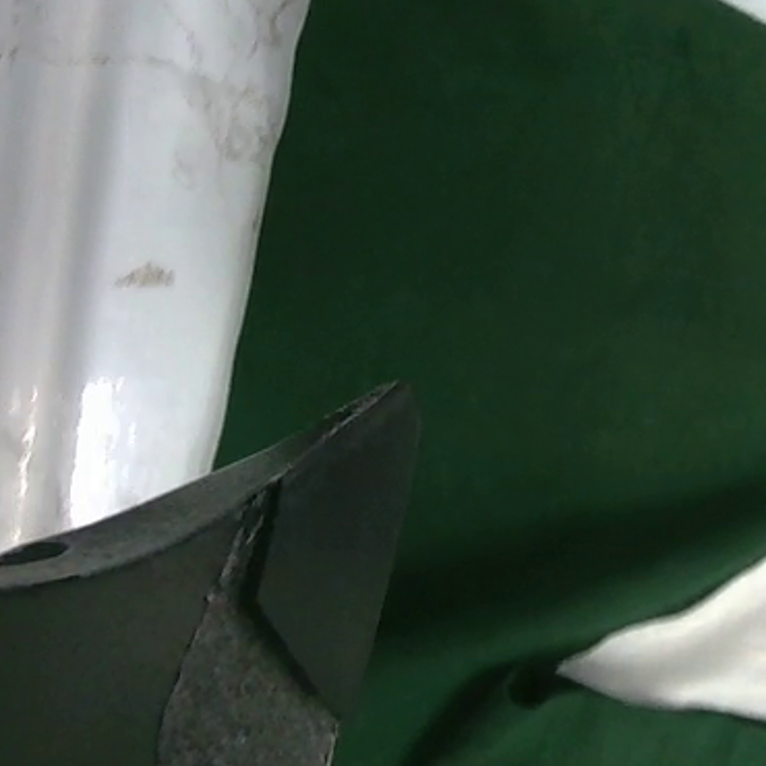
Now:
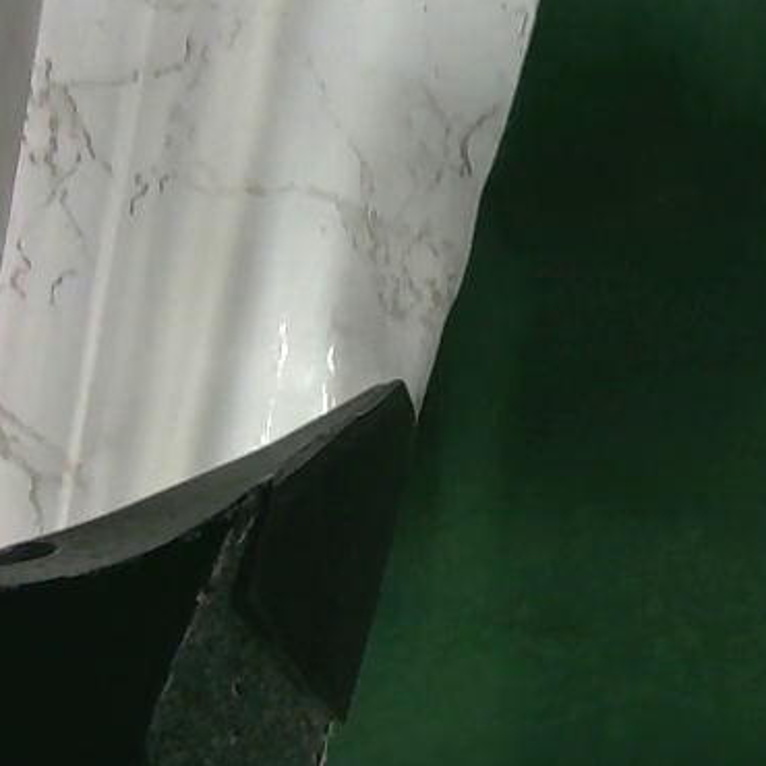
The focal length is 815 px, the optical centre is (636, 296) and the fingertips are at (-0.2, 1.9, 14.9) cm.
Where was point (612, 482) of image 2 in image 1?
[419, 272]
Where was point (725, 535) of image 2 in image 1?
[508, 308]
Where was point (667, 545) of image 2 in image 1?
[465, 319]
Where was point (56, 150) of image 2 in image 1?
out of view
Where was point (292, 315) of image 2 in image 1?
[142, 159]
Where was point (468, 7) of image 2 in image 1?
out of view
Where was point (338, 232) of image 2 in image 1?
[175, 92]
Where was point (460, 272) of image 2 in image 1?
[281, 120]
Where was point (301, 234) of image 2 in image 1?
[143, 94]
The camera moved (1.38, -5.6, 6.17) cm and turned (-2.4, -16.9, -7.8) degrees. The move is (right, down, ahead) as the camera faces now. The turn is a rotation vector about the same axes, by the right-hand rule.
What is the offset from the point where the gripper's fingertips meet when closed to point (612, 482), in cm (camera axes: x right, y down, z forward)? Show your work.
In image 1: (419, 272)
Lens distortion: small
Without the rotation = (419, 272) rotated by (2.4, 16.9, 7.8) degrees = (671, 227)
Shift in y = 227 - 482 = -255 px
Pixels from centre = 227 - 296 = -69 px
Depth = (focal length * move down - pixels from centre * move ahead) / shift = (815 * (-5.6) - (-69) * 6.17) / (-255) = (-4564 - (-425.73)) / (-255) = -4138.27 / (-255) = 16.2 cm
Right of the camera = (x - centre x) * depth / focal length = (612 - 636) * 16.2 / 815 = -0.5 cm
Down from the camera = (y - centre y) * depth / focal length = (482 - 296) * 16.2 / 815 = 3.7 cm
From the fingertips = (right, down, depth) - fingertips = (-0.5, 3.7, 16.2) - (-0.2, 1.9, 14.9) = (-0.3, 1.8, 1.3) cm
Is that point where the fingertips would close? no
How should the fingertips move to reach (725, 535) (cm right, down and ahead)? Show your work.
In image 1: (508, 308)
Lens distortion: small
Without the rotation = (508, 308) rotated by (2.4, 16.9, 7.8) degrees = (751, 273)
Shift in y = 273 - 535 = -262 px
Pixels from centre = 273 - 296 = -23 px
Depth = (focal length * move down - pixels from centre * move ahead) / shift = (815 * (-5.6) - (-23) * 6.17) / (-262) = (-4564 - (-141.91)) / (-262) = -4422.09 / (-262) = 16.9 cm
Right of the camera = (x - centre x) * depth / focal length = (725 - 636) * 16.9 / 815 = 1.8 cm
Down from the camera = (y - centre y) * depth / focal length = (535 - 296) * 16.9 / 815 = 5.0 cm
From the fingertips = (right, down, depth) - fingertips = (1.8, 5.0, 16.9) - (-0.2, 1.9, 14.9) = (2.0, 3.1, 2.0) cm
Is that point where the fingertips would close? no
